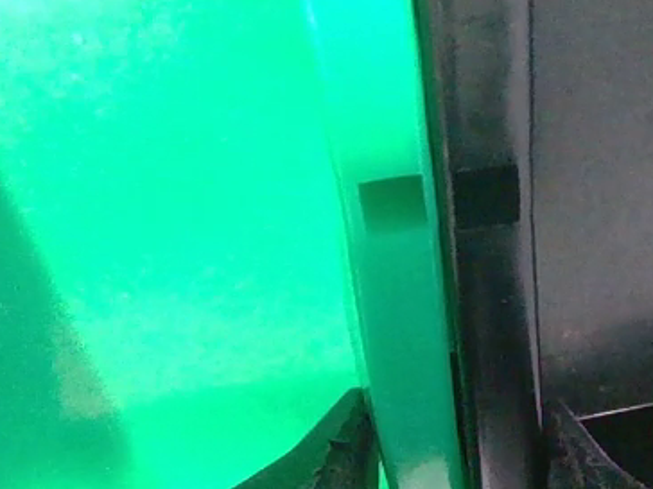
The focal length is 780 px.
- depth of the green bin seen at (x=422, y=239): 95mm
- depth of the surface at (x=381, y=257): 97mm
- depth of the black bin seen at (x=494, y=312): 101mm
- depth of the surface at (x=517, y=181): 93mm
